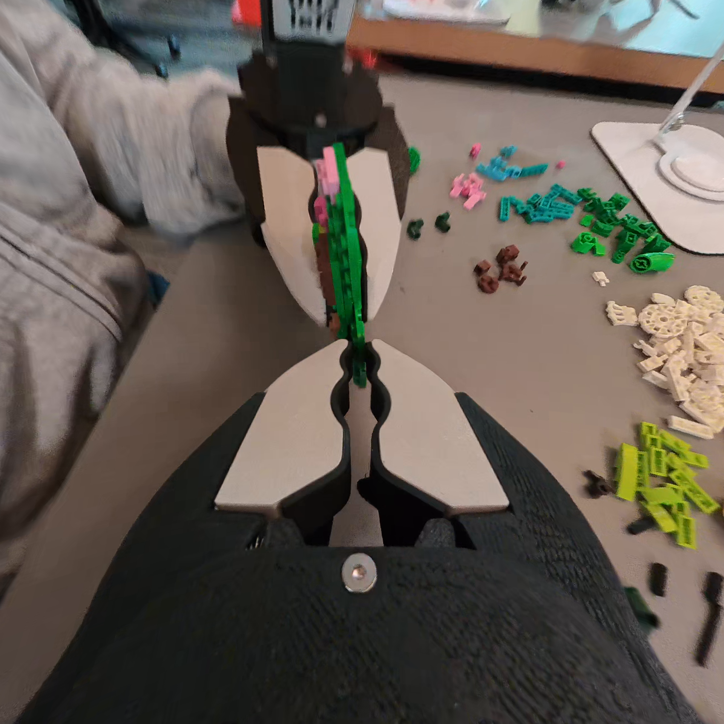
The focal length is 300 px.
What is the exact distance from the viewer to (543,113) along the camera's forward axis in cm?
39.1

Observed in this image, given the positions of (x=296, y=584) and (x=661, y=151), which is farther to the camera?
(x=661, y=151)

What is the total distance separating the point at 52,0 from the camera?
1859mm

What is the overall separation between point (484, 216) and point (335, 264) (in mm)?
247

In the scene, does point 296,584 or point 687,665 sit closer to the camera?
point 296,584

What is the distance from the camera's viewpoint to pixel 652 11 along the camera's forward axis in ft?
1.447

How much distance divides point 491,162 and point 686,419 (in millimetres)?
293

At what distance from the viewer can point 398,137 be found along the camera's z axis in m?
0.166

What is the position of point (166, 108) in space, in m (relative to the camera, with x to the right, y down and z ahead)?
(-0.145, -0.188, 0.226)

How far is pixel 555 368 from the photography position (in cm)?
22.0

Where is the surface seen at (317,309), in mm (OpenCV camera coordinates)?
(-21, -25, 144)

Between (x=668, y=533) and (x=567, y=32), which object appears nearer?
(x=668, y=533)

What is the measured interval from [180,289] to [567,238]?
1.127 ft

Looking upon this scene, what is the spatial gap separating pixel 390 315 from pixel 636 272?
8.86 inches

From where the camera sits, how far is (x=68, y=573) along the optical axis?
153 millimetres

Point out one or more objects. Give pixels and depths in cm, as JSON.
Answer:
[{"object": "assembly", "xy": [344, 243], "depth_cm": 9.9}]

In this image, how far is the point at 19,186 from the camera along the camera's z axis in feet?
0.568

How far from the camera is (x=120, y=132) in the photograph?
0.230 m
